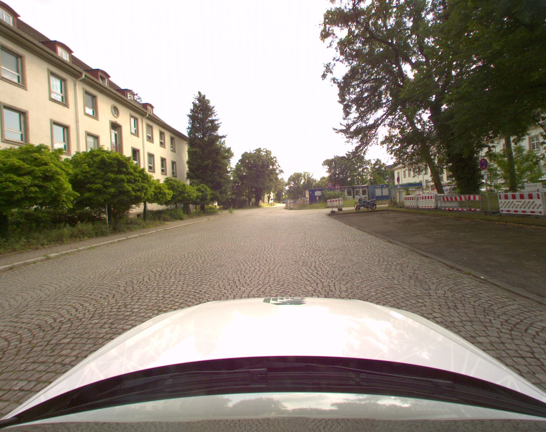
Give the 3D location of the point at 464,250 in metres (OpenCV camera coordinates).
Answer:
(5.00, 0.87, 6.60)

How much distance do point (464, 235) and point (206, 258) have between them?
840cm

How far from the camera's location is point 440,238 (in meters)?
8.45

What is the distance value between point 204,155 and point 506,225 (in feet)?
114

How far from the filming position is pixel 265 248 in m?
8.22

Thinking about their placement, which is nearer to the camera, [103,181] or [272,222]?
[103,181]

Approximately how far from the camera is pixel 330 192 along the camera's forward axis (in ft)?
128

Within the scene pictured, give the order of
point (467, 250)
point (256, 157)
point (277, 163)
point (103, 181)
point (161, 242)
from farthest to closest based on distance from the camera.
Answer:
point (277, 163) → point (256, 157) → point (103, 181) → point (161, 242) → point (467, 250)

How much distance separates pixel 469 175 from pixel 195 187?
28684 mm

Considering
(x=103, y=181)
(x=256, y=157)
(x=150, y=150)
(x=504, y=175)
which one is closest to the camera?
(x=103, y=181)

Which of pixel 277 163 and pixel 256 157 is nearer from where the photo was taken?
pixel 256 157

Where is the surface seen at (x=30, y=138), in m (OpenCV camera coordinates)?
(-15.14, -4.85, 16.28)

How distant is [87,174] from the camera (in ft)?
47.2

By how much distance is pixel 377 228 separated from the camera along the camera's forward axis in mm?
12151

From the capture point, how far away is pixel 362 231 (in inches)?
456

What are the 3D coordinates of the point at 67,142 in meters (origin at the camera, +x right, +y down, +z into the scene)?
(-14.94, -5.32, 18.90)

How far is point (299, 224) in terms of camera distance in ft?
52.2

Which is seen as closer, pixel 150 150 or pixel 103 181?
pixel 103 181

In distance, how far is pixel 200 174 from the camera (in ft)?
120

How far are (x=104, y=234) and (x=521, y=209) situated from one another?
2104 cm

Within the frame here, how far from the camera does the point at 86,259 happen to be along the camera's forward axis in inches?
335

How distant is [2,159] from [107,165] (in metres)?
4.91

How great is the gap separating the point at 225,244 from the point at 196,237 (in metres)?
3.17
